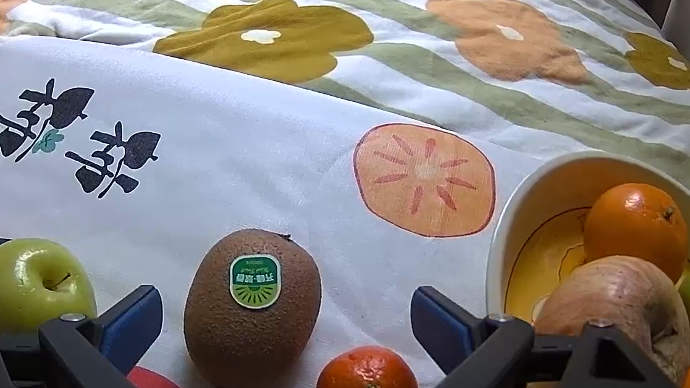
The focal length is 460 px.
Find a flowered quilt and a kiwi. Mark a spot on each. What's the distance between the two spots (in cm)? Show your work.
Flowered quilt: at (470, 33), depth ≈ 65.0 cm
Kiwi: at (244, 337), depth ≈ 15.1 cm
Gap across the image ≈ 42.2 cm
Depth gap = 65.0 − 15.1 = 49.9 cm
Total distance = √(gap across the image² + depth gap²) = √(42.2² + 49.9²) = 65.4 cm
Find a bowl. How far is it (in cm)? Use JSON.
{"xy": [535, 248], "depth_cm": 20.2}
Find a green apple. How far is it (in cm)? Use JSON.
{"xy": [28, 282], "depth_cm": 12.3}
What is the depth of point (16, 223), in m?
0.211
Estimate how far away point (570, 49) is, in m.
0.661
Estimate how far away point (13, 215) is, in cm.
21.4
